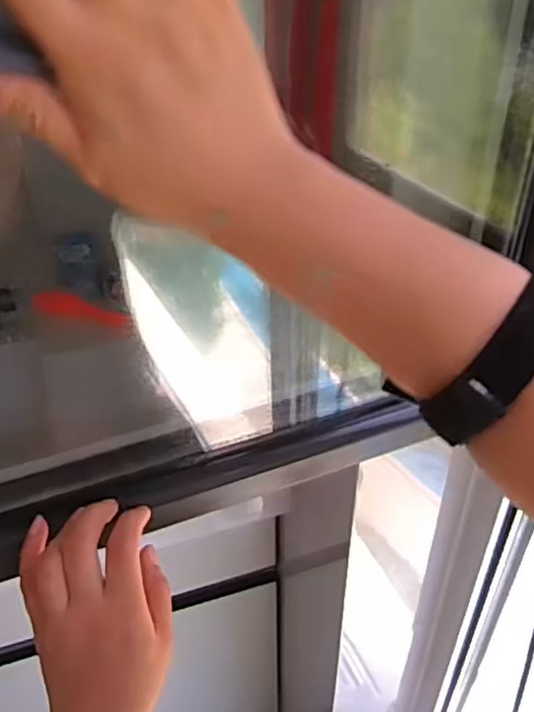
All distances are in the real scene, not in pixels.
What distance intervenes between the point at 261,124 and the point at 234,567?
0.862m

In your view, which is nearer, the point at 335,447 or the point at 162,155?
the point at 162,155

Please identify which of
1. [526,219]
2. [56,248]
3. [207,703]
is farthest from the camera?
[207,703]

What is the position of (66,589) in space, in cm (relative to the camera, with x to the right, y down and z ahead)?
(-11.2, 13.1, 36.4)

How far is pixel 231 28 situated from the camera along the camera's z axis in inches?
10.75

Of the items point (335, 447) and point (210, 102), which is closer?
point (210, 102)

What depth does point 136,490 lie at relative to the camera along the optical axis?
42.0 cm

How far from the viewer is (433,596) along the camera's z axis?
2.774ft

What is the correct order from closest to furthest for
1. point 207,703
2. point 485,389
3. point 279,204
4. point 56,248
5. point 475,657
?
point 485,389 → point 279,204 → point 475,657 → point 56,248 → point 207,703

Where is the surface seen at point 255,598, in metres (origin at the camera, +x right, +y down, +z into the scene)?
(-0.025, 0.516, 1.375)

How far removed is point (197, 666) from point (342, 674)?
0.300m

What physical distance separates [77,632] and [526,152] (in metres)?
0.385

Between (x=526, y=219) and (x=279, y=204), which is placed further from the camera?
(x=526, y=219)

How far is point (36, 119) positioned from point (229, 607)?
1.262 m

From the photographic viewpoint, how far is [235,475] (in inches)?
16.92

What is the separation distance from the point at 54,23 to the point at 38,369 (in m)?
0.902

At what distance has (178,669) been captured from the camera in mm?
1319

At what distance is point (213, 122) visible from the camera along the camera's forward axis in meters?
0.269

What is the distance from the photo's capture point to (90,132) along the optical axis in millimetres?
266

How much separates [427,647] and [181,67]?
853 millimetres

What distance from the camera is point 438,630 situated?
853mm

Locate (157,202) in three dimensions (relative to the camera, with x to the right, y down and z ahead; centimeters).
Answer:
(-4.5, -6.2, 27.8)

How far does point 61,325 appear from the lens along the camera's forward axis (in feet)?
3.451
